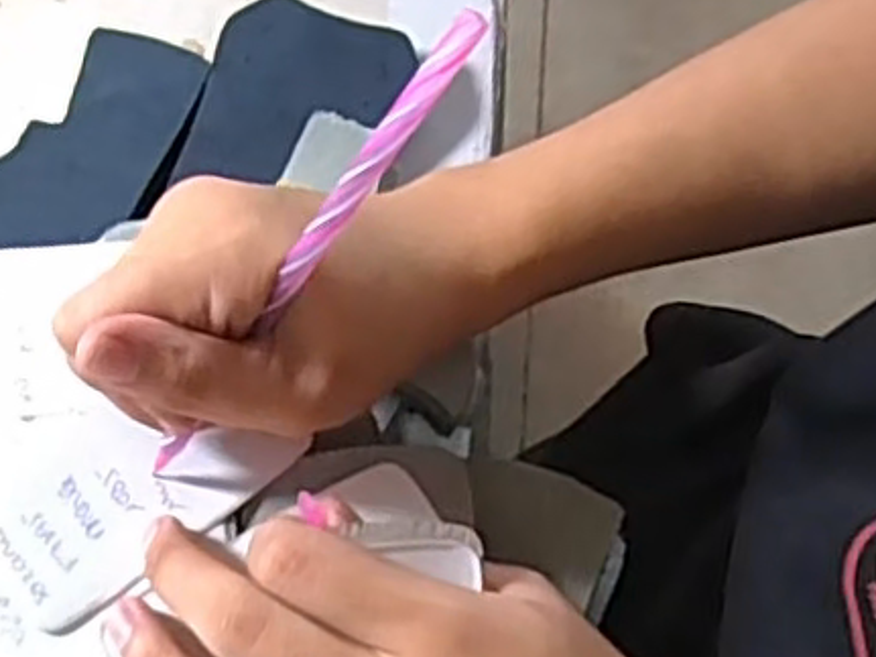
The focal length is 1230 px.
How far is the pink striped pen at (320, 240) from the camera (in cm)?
32.0
